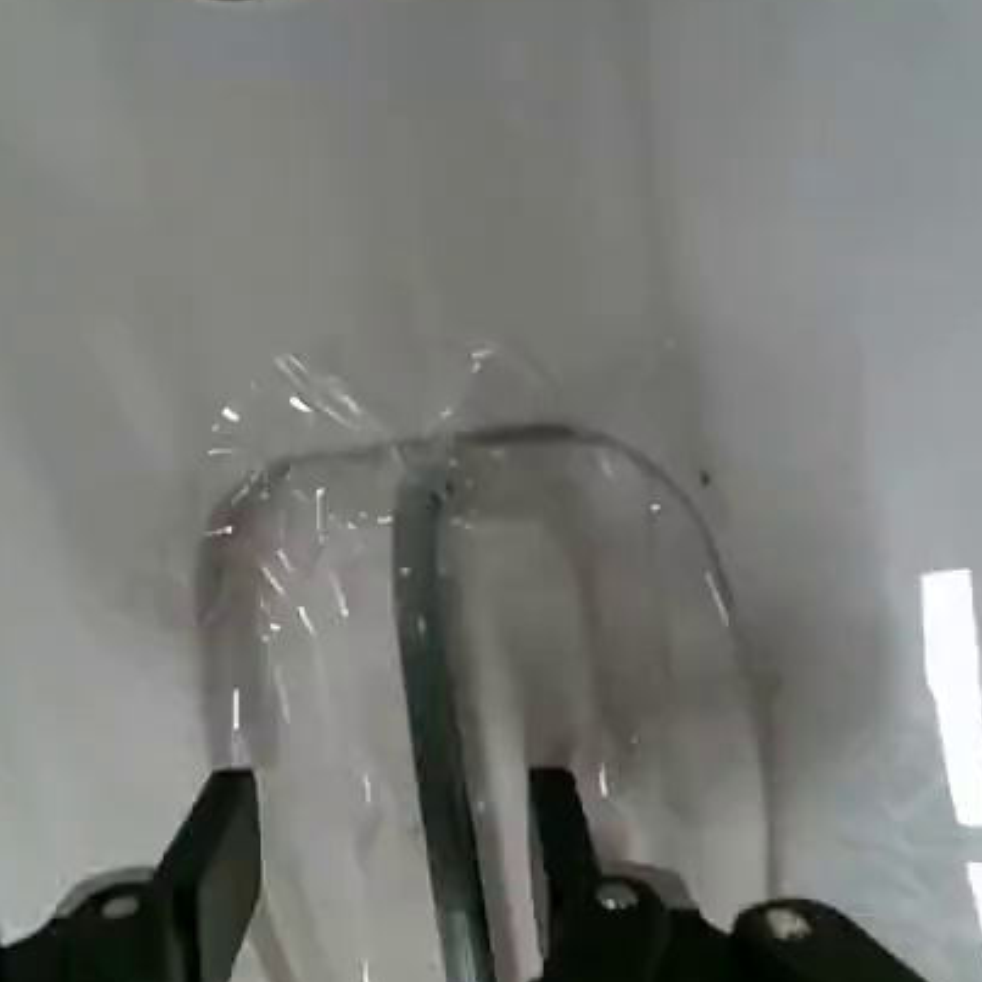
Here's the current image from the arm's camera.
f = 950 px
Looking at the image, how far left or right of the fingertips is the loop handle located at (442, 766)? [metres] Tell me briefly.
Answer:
0.007 m right, more or less.
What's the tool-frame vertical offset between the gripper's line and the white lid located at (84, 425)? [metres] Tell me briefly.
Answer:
0.060 m up in the tool frame.
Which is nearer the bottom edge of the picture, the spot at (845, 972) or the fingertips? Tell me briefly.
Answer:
The spot at (845, 972) is nearer the bottom of the picture than the fingertips.
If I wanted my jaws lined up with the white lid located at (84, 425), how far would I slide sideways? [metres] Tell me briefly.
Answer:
0.068 m left or so.
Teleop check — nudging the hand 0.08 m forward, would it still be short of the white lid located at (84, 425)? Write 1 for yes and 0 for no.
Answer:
0
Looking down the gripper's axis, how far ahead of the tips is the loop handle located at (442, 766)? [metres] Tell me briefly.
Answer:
About 0.021 m along the axis.
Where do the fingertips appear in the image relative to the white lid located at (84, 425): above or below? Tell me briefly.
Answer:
The fingertips appear below the white lid located at (84, 425) in the image.
